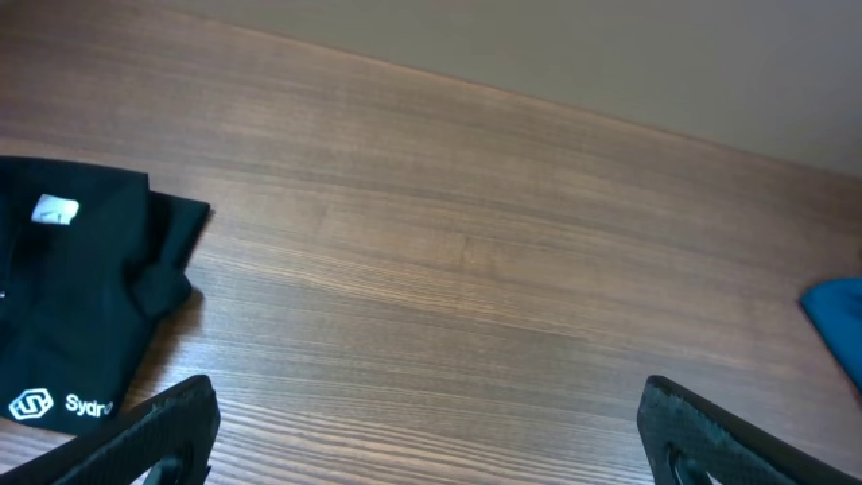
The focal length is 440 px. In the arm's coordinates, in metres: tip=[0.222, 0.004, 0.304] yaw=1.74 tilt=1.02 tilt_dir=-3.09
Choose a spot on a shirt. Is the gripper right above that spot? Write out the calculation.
Shirt: pixel (74, 303)
Going straight down, the gripper lands at: (354, 483)
Error right in the image ≈ -0.236 m
Error up in the image ≈ 0.119 m
Image right, in the arm's axes = (cos(yaw), sin(yaw)) = (cos(1.74), sin(1.74)) = (-0.168, 0.986)
Image up, in the arm's axes = (-sin(yaw), cos(yaw)) = (-0.986, -0.168)
Move = error right * image right + error up * image up = -0.236 * (-0.168, 0.986) + 0.119 * (-0.986, -0.168) = (-0.078, -0.253) m
Target = tip + move = (0.222, 0.004) + (-0.078, -0.253) = (0.144, -0.249) m
Distance to move = sqrt((-0.078)^2 + (-0.253)^2) = 0.265 m
Lined up (within 0.02 m)? 0.265 >= 0.02, so no
